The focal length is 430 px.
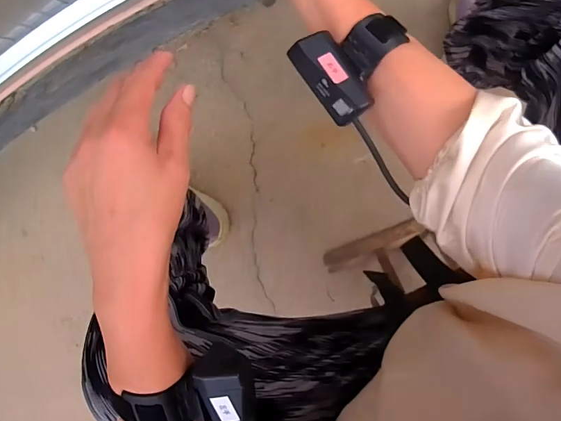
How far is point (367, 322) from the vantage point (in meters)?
0.437

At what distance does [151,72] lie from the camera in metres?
0.239

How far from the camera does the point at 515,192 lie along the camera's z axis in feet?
0.745

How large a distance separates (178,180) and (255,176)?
0.499 meters

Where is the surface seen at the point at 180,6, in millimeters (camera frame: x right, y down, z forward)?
(-145, -261, 511)

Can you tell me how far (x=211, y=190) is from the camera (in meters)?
0.742

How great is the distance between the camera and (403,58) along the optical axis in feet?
0.954

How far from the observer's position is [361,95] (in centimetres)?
29.7

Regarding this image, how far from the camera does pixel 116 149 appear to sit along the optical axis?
0.212 m

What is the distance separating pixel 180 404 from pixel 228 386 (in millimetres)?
41

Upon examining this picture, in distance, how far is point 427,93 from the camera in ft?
0.927

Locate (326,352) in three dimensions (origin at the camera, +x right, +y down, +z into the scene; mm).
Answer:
(39, 132, 384)

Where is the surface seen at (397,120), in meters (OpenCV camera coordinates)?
(0.085, -0.066, 0.302)

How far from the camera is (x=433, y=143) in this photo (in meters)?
0.288
